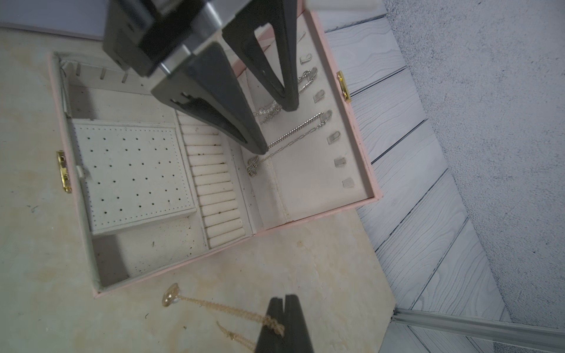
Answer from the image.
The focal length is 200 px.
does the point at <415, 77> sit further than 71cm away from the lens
No
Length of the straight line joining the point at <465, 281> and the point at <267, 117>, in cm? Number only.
59.5
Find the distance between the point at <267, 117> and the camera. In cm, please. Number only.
27.8
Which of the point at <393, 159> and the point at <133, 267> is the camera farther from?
point at <393, 159>
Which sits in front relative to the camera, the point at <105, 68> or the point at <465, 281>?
point at <105, 68>
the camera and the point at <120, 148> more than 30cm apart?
No
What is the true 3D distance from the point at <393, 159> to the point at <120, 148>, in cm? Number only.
55.0
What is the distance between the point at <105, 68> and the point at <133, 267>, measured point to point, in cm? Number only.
21.1
